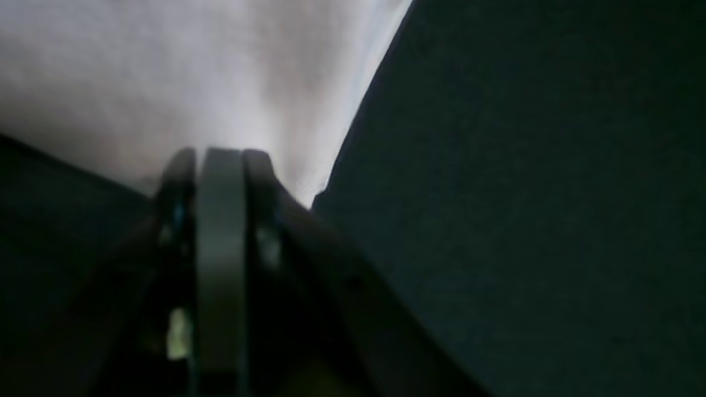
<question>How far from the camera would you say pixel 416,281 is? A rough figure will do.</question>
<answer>218 mm.</answer>
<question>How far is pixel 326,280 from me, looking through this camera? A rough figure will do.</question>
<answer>That's 80 mm.</answer>
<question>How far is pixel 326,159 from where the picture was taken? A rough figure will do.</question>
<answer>That's 198 mm.</answer>
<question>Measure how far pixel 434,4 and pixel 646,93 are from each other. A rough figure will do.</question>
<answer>They're about 84 mm apart.</answer>
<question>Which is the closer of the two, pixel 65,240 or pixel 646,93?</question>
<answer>Pixel 65,240, I think.</answer>
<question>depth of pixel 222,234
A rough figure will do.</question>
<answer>About 88 mm from the camera.</answer>
